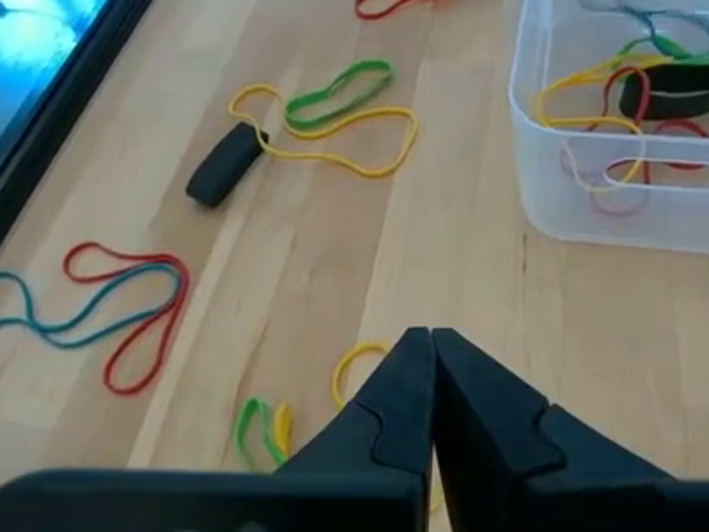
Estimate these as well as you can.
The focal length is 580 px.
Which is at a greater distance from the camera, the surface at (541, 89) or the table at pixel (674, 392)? the surface at (541, 89)
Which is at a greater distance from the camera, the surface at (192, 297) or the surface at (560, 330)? the surface at (192, 297)
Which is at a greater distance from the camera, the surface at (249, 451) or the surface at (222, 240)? the surface at (222, 240)
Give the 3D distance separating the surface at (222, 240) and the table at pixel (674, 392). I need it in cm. ~23.3 centimeters
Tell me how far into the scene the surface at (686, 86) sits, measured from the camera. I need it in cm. ~29.4 centimeters
